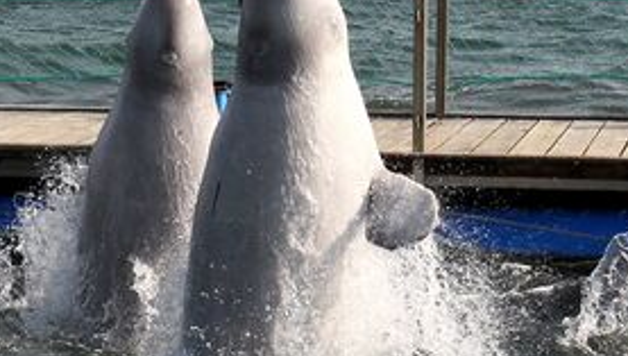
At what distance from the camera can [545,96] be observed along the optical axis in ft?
67.4

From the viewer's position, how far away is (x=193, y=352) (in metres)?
9.24

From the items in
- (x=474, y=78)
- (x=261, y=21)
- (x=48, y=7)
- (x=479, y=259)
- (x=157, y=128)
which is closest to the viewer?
(x=261, y=21)

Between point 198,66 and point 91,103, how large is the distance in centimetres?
909

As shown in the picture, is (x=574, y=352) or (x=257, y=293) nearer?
(x=257, y=293)

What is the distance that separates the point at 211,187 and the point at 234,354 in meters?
0.65

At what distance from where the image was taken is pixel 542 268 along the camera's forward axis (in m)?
12.8

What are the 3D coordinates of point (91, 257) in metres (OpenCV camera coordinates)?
(-1.01, 0.36, 10.98)

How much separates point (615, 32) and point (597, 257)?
38.8ft

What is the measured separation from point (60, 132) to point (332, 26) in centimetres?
496

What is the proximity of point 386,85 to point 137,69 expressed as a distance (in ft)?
31.3

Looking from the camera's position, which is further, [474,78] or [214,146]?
[474,78]

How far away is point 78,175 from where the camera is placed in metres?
12.9

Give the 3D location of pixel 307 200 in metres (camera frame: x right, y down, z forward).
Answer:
(-0.03, 0.08, 8.99)

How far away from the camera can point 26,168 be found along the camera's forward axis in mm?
13199

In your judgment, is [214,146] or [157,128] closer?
[214,146]

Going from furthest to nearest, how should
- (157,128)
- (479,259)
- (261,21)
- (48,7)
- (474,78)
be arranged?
(48,7)
(474,78)
(479,259)
(157,128)
(261,21)

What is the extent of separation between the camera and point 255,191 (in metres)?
8.96

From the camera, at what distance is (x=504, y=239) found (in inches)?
510

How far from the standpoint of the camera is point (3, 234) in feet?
43.6

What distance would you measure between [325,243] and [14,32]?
1525cm

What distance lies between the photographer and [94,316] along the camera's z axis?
1096 centimetres

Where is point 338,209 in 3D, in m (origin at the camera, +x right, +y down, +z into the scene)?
(0.09, 0.12, 9.05)
